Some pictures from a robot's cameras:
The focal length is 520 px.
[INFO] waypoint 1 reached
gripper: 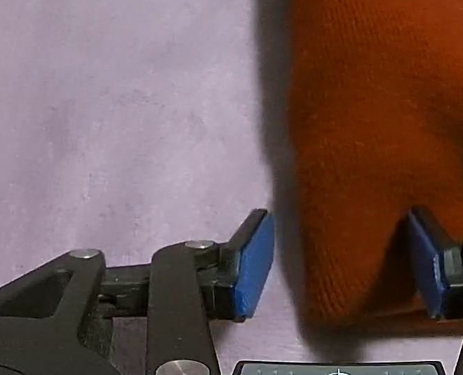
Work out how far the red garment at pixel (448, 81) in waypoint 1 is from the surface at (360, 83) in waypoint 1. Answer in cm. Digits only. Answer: 2.9
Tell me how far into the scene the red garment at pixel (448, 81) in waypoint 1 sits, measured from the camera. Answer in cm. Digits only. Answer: 15.3
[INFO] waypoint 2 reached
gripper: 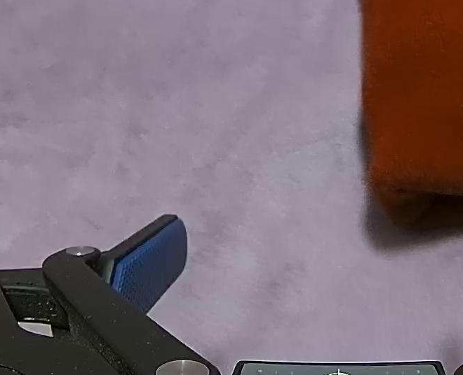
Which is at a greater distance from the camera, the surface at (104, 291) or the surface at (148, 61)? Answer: surface at (148, 61)
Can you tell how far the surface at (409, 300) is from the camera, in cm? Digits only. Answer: 21.0
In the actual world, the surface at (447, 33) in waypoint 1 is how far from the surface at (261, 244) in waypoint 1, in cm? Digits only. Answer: 9.8
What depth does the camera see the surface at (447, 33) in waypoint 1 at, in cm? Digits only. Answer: 15.8
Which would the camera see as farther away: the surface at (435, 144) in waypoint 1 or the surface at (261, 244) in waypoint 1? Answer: surface at (435, 144) in waypoint 1
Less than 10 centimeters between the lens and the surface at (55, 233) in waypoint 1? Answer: No
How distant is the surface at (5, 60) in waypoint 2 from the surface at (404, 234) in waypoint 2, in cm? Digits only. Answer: 28.5
